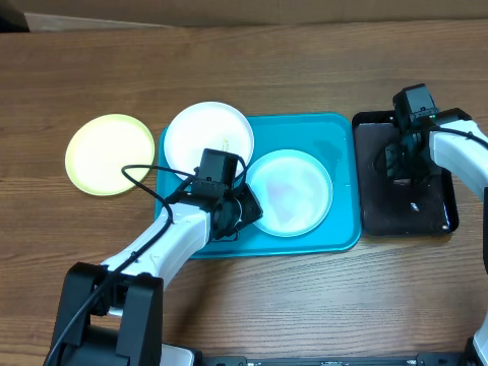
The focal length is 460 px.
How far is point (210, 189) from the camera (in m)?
0.706
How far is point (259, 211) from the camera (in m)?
0.813
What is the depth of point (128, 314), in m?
0.440
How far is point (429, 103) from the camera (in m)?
0.750
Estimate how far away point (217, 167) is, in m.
0.707
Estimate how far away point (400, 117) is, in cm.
78.4
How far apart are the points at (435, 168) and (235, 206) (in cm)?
37.2
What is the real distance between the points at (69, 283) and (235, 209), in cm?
35.5
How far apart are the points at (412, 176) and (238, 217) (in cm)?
32.7
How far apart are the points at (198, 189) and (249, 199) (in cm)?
13.1
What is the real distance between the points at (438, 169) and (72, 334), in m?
0.651
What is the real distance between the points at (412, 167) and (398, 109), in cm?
10.7
